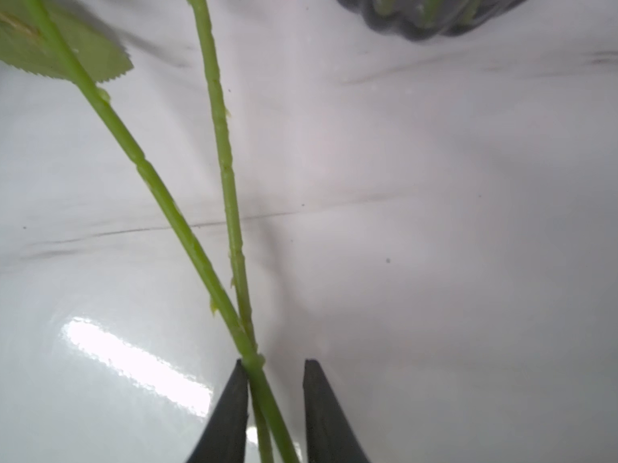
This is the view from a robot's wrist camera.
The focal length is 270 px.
1. Shift needed to aim at the green stem located at [239, 271], excluding any forward motion in cm?
Left by 1.5cm, up by 2.6cm.
2. Given the gripper's current pointing direction, how far ahead of the fingertips is the green stem located at [239, 271] in cm?
2.8cm.
